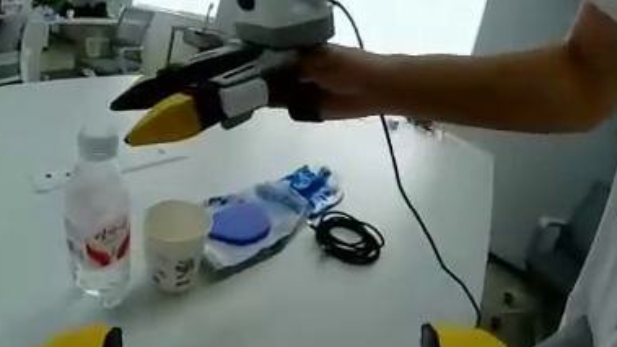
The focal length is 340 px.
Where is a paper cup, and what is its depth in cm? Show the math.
Pixel: (176, 227)
Edge pixels: (145, 246), (204, 246)
Apparent size = 204 - 145 = 59 px
Real size ≈ 5.7 cm
Depth = focal length · real size / apparent size = 340 · 5.7 / 59 = 32.8 cm
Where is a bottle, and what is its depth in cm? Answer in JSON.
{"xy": [96, 224], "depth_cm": 24.4}
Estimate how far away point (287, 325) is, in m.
0.34
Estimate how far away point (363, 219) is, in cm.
59.7
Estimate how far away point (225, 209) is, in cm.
49.0
